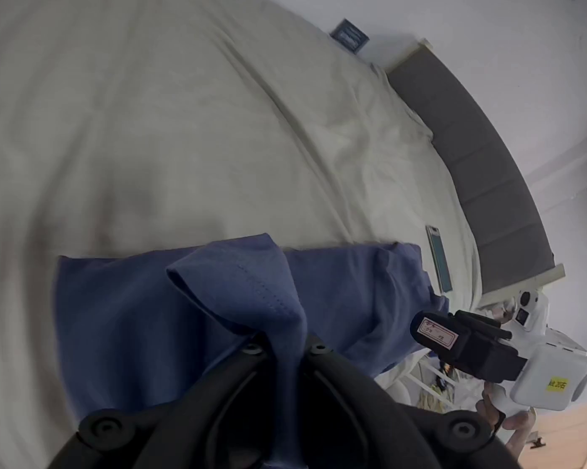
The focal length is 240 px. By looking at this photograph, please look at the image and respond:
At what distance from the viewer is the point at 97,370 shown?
87mm

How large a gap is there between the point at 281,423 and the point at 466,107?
3.550 ft

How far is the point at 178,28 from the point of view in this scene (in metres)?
0.237

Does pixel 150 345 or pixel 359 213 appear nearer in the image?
pixel 150 345

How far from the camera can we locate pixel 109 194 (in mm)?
140

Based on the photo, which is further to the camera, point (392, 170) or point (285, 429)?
point (392, 170)

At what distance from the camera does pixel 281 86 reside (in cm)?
32.5

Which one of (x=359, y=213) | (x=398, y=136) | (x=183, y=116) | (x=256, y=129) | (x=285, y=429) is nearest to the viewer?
(x=285, y=429)

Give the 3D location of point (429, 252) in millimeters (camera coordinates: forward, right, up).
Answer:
(485, 307, -41)

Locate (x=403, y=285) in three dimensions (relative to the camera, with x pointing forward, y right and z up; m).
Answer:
(0.274, 0.136, -0.064)

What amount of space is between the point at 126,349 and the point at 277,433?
93 mm

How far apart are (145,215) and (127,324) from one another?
0.083 meters

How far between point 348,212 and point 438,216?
419 mm

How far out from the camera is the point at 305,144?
30.3 centimetres

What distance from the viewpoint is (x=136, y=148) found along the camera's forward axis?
0.537ft

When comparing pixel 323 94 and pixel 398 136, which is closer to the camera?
pixel 323 94

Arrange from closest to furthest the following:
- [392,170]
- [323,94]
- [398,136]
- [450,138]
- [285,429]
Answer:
[285,429], [323,94], [392,170], [398,136], [450,138]

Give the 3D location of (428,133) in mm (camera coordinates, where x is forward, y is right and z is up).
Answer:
(783, 529, 389)

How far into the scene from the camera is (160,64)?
202 millimetres

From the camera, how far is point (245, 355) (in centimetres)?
8.4

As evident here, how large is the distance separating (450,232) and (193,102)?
692 millimetres

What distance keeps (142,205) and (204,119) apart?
0.120 metres

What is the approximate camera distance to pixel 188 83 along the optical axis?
0.220 meters
